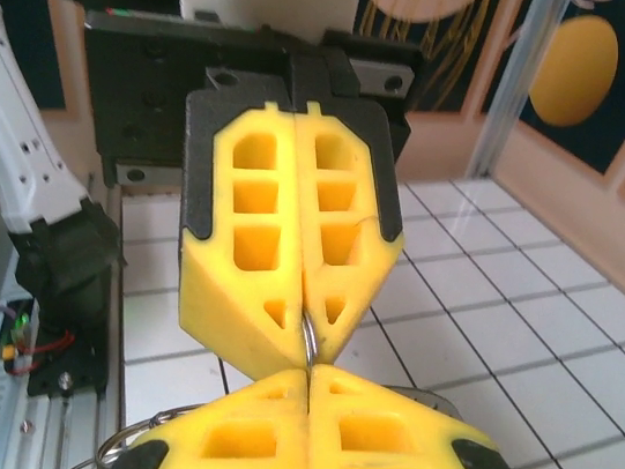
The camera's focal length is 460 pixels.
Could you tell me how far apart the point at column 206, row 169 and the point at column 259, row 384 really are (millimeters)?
About 47 mm.
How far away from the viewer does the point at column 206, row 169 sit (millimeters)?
About 99 mm.
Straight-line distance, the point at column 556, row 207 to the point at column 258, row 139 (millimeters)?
About 861 mm.
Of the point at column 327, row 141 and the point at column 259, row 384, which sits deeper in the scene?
The point at column 327, row 141.
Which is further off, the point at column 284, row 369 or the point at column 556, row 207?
The point at column 556, row 207.
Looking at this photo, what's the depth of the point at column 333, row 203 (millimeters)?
About 111 mm.
